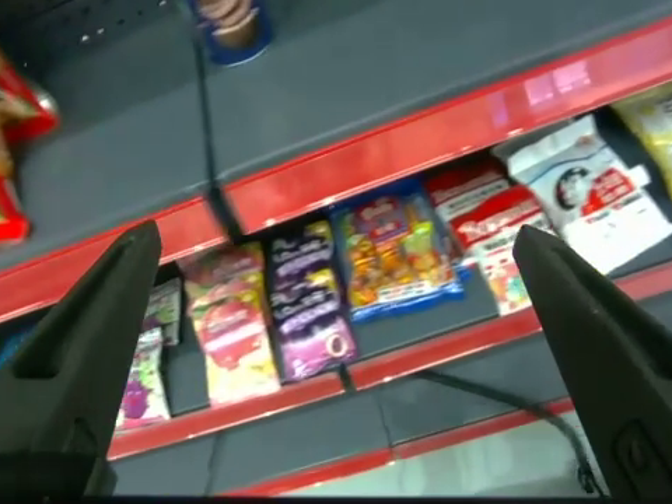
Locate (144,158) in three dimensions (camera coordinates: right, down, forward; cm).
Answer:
(-15.9, -7.7, 37.8)

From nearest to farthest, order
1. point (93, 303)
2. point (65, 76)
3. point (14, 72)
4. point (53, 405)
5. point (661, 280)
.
point (53, 405), point (93, 303), point (14, 72), point (65, 76), point (661, 280)

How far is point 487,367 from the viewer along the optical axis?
100.9 cm

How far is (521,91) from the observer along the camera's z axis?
320 mm

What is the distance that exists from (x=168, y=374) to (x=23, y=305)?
41.3cm

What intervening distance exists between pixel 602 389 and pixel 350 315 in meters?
0.620

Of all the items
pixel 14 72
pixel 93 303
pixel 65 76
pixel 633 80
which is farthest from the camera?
pixel 65 76

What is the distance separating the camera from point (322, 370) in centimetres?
67.2

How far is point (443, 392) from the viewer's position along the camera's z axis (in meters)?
1.005

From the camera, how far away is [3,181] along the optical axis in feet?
1.264

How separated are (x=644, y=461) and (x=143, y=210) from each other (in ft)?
1.096

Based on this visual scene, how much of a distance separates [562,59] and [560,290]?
267 millimetres

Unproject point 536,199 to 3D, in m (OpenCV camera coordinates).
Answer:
(0.291, -0.075, 0.698)

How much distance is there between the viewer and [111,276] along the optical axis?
10.1 cm

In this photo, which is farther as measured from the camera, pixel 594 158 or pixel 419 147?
pixel 594 158

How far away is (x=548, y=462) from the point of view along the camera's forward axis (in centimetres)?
96.6

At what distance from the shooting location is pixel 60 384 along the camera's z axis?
76mm

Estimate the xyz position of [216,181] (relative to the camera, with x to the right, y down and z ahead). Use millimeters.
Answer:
(-89, -52, 340)

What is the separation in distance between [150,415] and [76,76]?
19.25 inches

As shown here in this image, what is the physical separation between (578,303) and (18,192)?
1.516ft

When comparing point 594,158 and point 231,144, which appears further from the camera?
point 594,158

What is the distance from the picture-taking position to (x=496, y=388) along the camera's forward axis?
985mm

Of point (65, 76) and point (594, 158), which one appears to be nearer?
point (65, 76)
